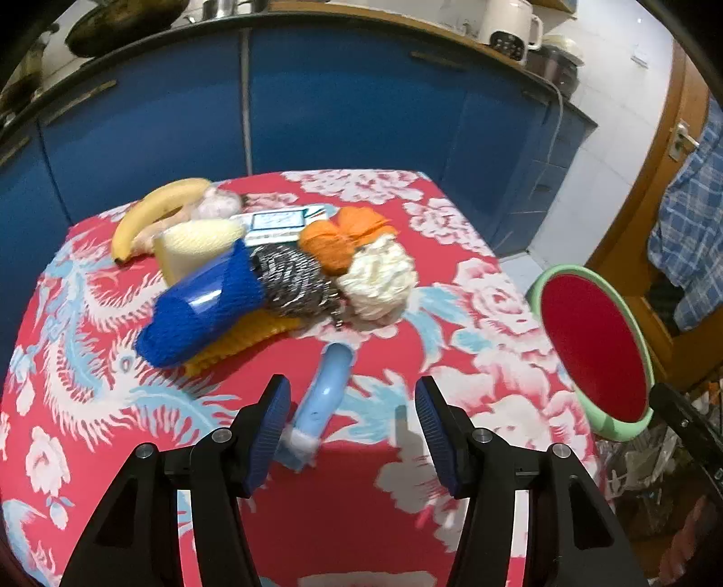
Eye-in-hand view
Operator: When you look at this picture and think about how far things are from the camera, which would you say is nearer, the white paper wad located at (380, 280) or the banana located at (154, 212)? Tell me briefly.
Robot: Going with the white paper wad.
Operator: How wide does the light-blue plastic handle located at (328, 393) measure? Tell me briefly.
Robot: Approximately 0.8 inches.
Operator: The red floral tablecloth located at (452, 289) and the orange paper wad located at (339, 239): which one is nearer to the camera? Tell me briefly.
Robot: The orange paper wad, it seems.
